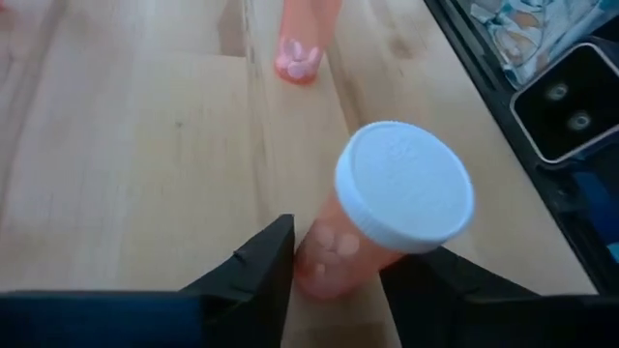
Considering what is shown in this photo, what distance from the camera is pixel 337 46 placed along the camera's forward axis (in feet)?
0.588

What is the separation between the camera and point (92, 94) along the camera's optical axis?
0.125 meters

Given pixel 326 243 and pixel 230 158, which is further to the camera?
pixel 230 158

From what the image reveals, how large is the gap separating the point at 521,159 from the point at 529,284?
0.070 metres

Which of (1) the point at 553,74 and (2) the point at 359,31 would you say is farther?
(2) the point at 359,31

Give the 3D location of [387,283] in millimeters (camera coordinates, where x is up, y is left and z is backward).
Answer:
(-31, -22, -91)

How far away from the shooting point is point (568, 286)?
0.424 ft

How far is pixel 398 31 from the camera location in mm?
205

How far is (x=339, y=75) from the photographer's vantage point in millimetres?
166

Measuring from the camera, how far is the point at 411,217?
0.055m

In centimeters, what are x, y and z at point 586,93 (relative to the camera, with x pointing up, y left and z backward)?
(3.7, -12.1, -13.6)

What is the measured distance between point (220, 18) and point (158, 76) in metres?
0.055

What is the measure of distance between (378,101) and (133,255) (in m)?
0.129

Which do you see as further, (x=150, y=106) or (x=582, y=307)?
(x=150, y=106)

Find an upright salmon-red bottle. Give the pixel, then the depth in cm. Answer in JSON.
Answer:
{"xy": [387, 217], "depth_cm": 5.4}

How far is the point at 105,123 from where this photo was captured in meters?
0.119

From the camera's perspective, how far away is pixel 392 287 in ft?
0.288

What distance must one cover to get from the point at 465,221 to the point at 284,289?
0.048 metres
